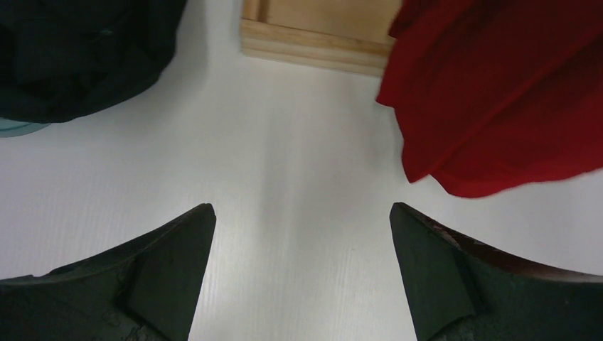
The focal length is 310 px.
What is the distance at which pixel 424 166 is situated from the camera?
0.28 metres

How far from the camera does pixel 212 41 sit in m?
0.35

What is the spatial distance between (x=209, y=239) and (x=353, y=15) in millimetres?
339

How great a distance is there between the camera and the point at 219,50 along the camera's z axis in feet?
1.16

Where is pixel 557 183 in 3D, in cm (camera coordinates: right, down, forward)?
(32.7, 1.5, 39.6)

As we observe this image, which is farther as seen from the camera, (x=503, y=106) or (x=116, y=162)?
(x=116, y=162)

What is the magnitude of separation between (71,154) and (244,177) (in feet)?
0.60

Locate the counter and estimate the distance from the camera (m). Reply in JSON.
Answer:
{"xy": [298, 142], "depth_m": 0.356}

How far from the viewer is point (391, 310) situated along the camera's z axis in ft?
1.15

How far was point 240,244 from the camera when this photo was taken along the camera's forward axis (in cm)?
33.7

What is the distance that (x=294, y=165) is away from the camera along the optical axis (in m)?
0.35

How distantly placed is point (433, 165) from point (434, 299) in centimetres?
18.2

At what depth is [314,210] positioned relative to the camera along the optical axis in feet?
1.15

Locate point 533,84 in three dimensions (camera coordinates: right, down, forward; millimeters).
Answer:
(124, -47, 165)

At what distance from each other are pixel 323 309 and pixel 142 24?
33.0 cm

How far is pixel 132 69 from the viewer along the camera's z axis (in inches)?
9.69

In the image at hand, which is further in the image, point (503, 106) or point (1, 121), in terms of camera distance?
point (1, 121)

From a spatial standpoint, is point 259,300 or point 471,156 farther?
point 259,300
